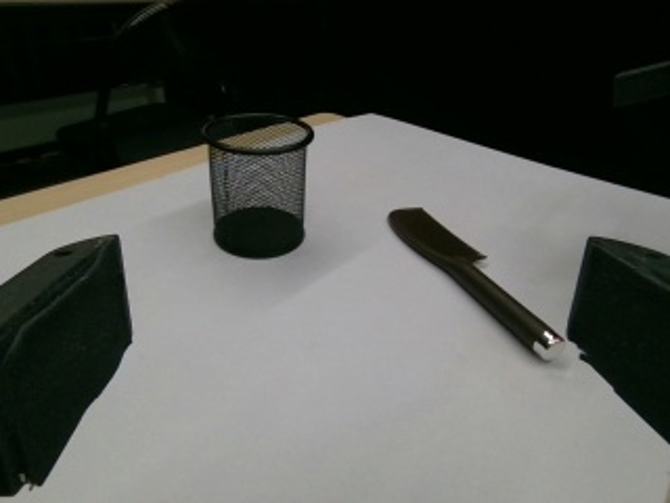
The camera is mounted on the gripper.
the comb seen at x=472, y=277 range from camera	36.3 centimetres
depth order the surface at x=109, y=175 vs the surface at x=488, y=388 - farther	The surface at x=109, y=175
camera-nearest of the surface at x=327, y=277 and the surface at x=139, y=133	The surface at x=327, y=277
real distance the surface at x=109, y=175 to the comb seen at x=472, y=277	44.3 centimetres
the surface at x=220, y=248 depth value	39.6 centimetres
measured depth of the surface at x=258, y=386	27.6 centimetres
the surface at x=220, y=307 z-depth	33.3 centimetres
